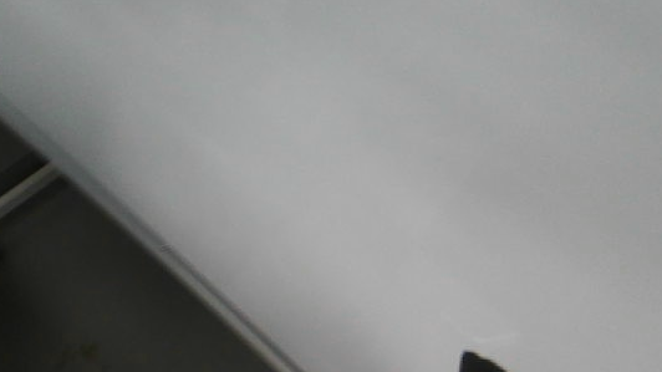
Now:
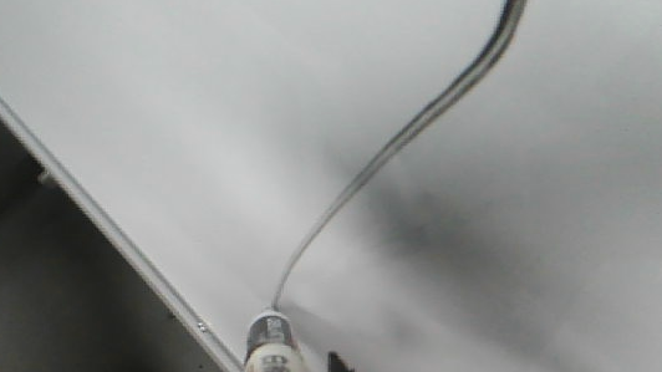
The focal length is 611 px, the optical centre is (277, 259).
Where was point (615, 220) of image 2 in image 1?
[355, 126]
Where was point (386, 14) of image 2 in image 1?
[283, 59]
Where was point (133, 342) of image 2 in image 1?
out of view
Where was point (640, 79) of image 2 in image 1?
[357, 77]
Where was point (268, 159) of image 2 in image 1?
[224, 127]
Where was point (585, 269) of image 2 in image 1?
[348, 148]
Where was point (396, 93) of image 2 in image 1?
[285, 89]
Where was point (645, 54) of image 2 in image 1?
[357, 69]
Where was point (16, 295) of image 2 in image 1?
out of view
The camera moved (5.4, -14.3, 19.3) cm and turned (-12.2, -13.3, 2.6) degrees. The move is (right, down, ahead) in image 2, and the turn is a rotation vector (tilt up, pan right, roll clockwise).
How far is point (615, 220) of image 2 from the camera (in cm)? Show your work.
Same point in image 1: (355, 126)
Lens distortion: small
With the camera's turn undone = (355, 126) rotated by (12.2, 13.3, -2.6) degrees = (509, -41)
Shift in y = -41 - 220 = -261 px
Pixels from centre = -41 - 259 = -300 px
Depth = (focal length * move down - pixels from centre * move ahead) / shift = (611 * (-14.3) - (-300) * 19.3) / (-261) = (-8737.3 - (-5790)) / (-261) = -2947.3 / (-261) = 11.3 cm
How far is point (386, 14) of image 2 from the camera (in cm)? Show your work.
Same point in image 1: (283, 59)
Lens distortion: small
With the camera's turn undone = (283, 59) rotated by (12.2, 13.3, -2.6) degrees = (423, -111)
Shift in y = -111 - 14 = -125 px
Pixels from centre = -111 - 259 = -370 px
Depth = (focal length * move down - pixels from centre * move ahead) / shift = (611 * (-14.3) - (-370) * 19.3) / (-125) = (-8737.3 - (-7141)) / (-125) = -1596.3 / (-125) = 12.8 cm
